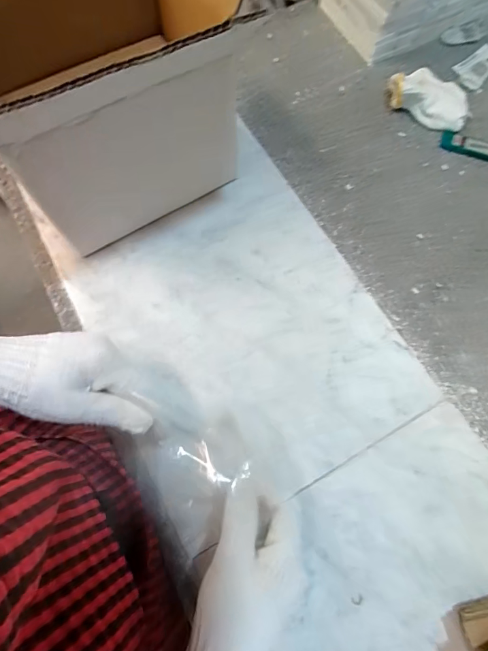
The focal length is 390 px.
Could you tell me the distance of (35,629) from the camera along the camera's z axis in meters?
0.19

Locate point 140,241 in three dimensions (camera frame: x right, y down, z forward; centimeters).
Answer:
(-12.5, -10.1, 47.4)

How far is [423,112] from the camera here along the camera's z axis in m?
0.55

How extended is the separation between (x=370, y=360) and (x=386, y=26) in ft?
1.58

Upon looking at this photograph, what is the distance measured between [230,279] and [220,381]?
122mm

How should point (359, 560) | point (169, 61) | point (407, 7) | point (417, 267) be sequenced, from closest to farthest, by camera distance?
1. point (169, 61)
2. point (359, 560)
3. point (417, 267)
4. point (407, 7)

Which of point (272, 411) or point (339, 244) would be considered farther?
point (339, 244)

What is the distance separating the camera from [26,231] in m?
0.50

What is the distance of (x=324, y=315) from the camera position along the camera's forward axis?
0.44 m

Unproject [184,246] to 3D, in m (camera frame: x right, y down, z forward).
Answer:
(-0.072, -0.095, 0.473)

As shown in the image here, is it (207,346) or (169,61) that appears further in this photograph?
(207,346)

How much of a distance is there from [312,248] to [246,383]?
0.18m

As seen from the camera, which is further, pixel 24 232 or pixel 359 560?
pixel 24 232

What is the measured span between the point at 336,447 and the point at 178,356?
191mm

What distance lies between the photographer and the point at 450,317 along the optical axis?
45.1 cm

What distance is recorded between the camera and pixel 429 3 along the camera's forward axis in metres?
0.55

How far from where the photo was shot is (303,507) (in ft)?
1.21

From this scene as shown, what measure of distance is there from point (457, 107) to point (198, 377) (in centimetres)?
51.4

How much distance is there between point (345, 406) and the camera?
40.5cm

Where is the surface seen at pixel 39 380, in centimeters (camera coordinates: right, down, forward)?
(-14.7, 4.0, 28.2)

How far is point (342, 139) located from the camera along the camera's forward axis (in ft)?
1.78

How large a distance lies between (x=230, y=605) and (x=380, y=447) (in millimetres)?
208

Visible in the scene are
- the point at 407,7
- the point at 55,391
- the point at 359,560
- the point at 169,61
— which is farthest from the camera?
the point at 407,7
